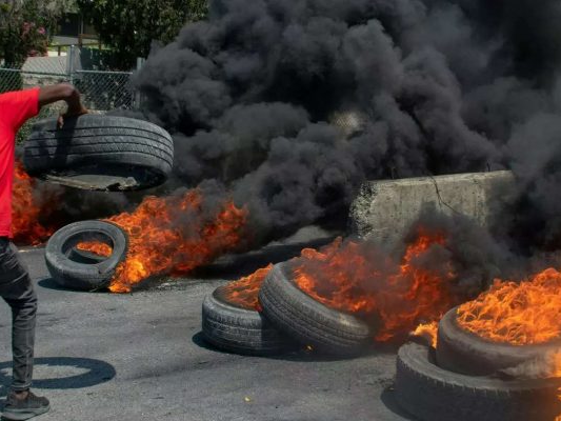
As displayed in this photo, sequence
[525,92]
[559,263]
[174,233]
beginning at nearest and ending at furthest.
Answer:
[559,263], [174,233], [525,92]

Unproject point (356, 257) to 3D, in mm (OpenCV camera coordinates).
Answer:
(554, 342, 6132)

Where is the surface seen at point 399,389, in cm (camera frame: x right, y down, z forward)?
(71, 107, 500)

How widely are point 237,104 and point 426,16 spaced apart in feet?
11.1

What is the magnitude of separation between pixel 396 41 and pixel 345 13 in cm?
91

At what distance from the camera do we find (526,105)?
11.8 meters

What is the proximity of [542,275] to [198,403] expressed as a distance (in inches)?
99.5

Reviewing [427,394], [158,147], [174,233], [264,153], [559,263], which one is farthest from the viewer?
[264,153]

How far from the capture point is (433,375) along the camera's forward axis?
4.75 metres

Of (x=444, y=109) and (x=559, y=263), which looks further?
(x=444, y=109)

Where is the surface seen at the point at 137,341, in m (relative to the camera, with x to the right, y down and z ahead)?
(-1.07, 0.99, 6.45)

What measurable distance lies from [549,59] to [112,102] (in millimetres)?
9133

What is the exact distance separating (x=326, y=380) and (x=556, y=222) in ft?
8.23

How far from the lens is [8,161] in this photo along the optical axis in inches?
183

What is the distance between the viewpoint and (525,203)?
7.41m

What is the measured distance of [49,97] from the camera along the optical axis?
472cm

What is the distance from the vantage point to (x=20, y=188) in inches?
402

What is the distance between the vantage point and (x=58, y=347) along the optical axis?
20.4 feet

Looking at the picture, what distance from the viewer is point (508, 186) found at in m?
7.76

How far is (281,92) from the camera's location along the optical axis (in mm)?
11078

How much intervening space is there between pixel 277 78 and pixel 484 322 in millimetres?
6570

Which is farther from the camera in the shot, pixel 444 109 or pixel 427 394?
pixel 444 109

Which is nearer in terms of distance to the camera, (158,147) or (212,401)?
(212,401)
